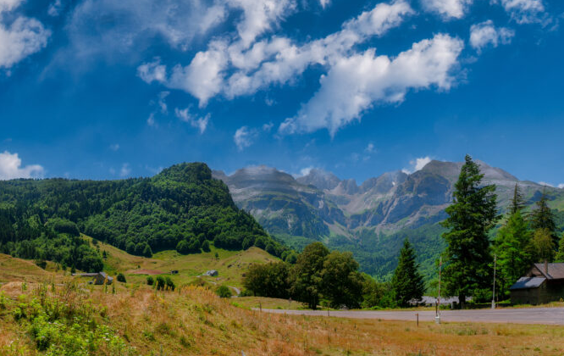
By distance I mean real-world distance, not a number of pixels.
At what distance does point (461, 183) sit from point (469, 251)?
8.78 metres

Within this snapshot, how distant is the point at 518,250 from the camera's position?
205 ft

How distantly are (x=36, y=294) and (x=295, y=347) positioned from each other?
10.0 meters

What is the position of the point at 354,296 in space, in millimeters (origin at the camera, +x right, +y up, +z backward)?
(14981, -24968, -77699)

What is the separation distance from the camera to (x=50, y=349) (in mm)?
8154

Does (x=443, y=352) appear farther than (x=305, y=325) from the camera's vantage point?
No

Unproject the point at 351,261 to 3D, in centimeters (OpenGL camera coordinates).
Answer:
(1451, -1805, -7955)

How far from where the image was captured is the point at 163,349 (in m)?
11.2

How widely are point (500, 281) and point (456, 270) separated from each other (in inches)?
475

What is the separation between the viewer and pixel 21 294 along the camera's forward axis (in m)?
10.8

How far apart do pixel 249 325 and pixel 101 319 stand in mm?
7838

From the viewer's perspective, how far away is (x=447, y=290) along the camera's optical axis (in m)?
49.6

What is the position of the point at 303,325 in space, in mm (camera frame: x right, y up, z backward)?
(1363, -9580, -23747)

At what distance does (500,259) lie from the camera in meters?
60.4

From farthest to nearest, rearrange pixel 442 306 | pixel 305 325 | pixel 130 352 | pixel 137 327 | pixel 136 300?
pixel 442 306, pixel 305 325, pixel 136 300, pixel 137 327, pixel 130 352

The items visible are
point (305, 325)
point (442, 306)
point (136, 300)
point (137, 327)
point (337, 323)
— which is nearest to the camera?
point (137, 327)

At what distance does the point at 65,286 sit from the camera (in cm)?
1153

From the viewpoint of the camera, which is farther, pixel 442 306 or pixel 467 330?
pixel 442 306

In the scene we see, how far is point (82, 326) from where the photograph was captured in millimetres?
10059

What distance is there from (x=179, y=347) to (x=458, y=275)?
45.4 meters

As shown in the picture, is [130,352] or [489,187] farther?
[489,187]

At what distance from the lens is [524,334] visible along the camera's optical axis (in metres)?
26.0

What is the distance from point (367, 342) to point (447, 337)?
24.7ft
